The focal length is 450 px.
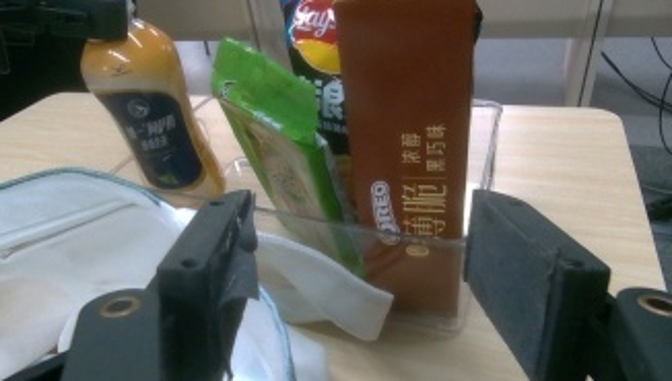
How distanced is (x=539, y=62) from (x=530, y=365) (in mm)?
2253

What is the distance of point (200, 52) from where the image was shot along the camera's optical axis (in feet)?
8.989

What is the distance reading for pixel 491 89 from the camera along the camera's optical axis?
1904 millimetres

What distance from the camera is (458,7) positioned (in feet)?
0.533

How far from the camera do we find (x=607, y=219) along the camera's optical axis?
33.7 centimetres

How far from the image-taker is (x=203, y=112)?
0.407 meters

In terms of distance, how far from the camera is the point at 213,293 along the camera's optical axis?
0.068m

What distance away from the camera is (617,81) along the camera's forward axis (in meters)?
1.823

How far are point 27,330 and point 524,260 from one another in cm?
31.0

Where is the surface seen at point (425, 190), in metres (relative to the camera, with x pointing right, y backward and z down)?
(0.042, -0.215, 0.000)

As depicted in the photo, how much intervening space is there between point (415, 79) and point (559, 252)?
12.3 cm

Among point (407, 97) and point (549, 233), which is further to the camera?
point (407, 97)

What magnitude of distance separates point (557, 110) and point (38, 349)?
494 millimetres

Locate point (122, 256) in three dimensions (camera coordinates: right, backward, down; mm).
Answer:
(-127, -262, 39)

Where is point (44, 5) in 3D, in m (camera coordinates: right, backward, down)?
(-0.155, -0.232, -0.099)

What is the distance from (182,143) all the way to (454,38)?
0.193 m

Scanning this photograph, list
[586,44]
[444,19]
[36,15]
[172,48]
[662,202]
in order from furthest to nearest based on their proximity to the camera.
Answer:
[586,44], [662,202], [172,48], [36,15], [444,19]

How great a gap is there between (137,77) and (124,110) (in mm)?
24

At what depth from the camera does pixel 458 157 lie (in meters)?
0.200

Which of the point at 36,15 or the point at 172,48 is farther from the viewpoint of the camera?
the point at 172,48

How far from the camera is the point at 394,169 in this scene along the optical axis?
212mm

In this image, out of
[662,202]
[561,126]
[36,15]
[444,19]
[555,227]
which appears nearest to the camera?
[555,227]
